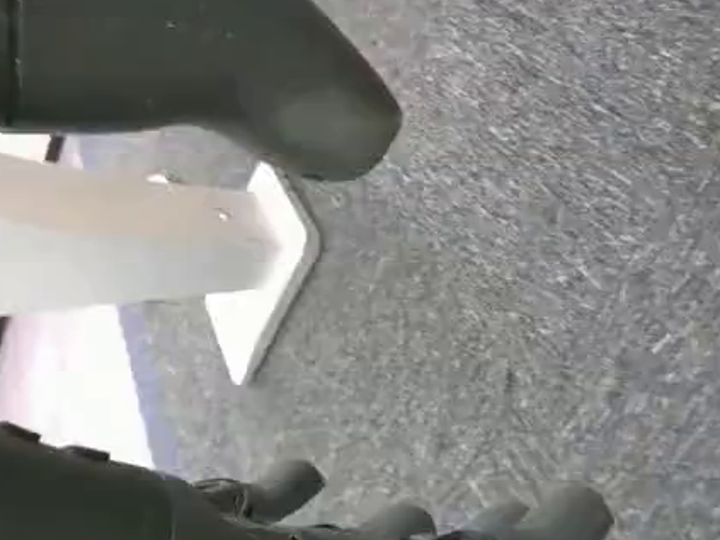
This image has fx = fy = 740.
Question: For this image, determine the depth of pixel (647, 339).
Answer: About 0.684 meters.

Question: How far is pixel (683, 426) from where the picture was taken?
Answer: That's 0.636 meters.

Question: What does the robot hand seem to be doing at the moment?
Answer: It seems to be reaching around a post-like object with a flat end, though the purpose isn't clear from the photo.

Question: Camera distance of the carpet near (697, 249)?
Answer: It's about 0.658 meters away.

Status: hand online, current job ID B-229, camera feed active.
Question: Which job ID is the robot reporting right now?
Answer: The robot is reporting job ID B-229.

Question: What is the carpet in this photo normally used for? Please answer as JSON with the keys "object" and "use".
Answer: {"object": "carpet", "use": "covering a floor"}

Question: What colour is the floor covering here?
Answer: The floor covering is a speckled grey.

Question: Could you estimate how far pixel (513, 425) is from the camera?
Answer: 0.799 meters from the camera.

